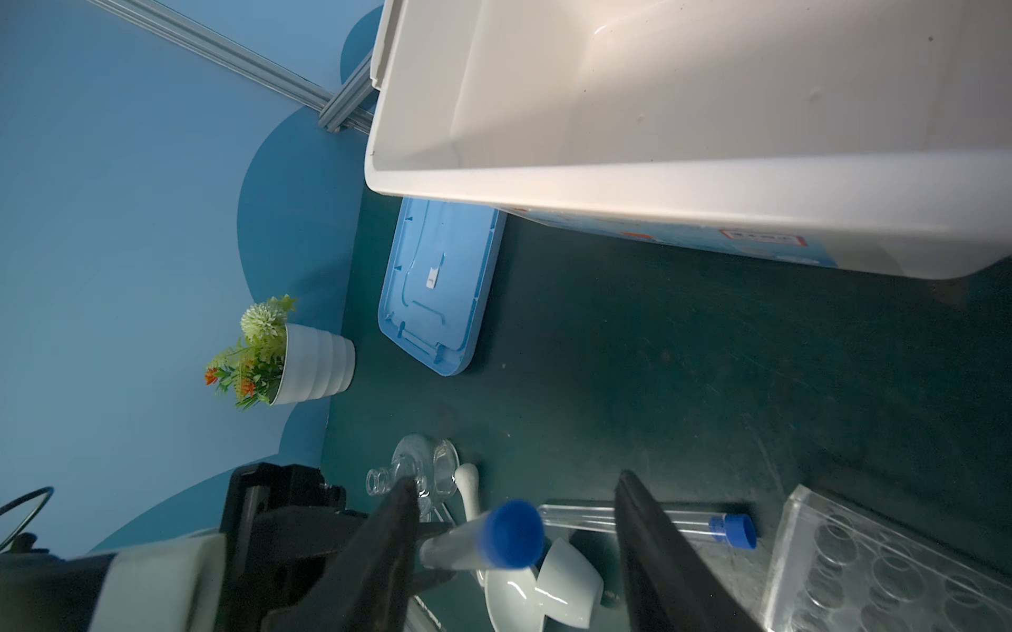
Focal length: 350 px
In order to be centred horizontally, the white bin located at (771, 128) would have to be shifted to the left.
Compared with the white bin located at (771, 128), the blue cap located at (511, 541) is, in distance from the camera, closer.
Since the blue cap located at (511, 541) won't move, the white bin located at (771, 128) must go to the left in the image to meet it.
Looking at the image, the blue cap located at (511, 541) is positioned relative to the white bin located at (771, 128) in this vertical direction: down.
